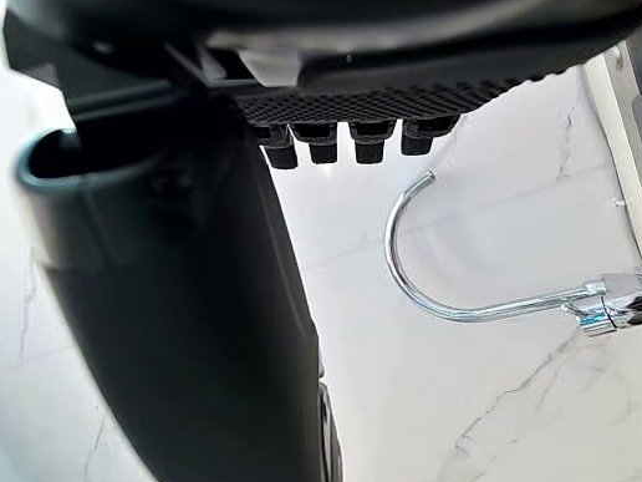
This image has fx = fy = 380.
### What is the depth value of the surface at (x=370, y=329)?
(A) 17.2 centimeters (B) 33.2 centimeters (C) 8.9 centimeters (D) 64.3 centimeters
(D)

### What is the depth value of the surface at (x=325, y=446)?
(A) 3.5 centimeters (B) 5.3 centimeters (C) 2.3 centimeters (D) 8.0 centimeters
(D)

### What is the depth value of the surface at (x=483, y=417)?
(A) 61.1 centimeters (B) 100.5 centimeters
(A)

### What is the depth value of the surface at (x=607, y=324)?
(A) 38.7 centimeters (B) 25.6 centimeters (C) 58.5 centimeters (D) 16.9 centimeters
(A)

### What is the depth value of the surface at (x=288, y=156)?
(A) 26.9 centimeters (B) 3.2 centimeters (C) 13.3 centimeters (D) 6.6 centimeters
(C)

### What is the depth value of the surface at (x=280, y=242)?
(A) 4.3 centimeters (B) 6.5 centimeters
(B)

